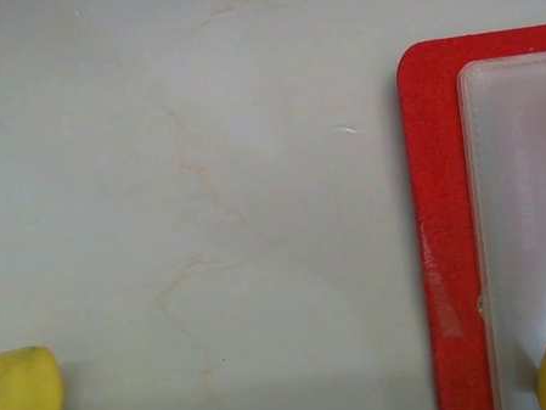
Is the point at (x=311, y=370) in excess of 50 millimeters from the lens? yep
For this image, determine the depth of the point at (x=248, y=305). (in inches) 4.0 inches
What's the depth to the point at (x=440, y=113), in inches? 3.8 inches
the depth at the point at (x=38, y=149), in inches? 4.1 inches
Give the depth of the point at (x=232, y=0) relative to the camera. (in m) 0.101 meters
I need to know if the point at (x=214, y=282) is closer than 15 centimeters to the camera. yep
